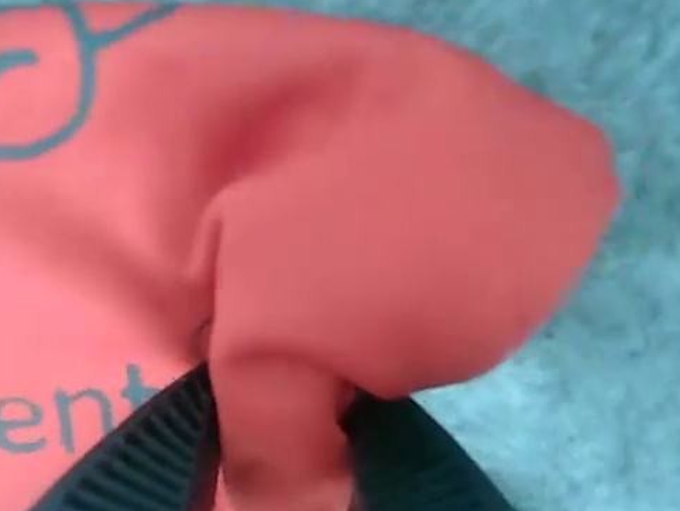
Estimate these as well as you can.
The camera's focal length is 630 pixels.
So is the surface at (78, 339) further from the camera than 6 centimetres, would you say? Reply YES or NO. YES
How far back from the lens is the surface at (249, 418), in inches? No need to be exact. 5 inches
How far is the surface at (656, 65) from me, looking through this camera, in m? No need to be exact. 0.11 metres
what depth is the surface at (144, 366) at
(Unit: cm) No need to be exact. 13 centimetres
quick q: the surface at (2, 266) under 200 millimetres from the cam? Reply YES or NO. YES
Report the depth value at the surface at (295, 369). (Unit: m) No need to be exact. 0.12 metres
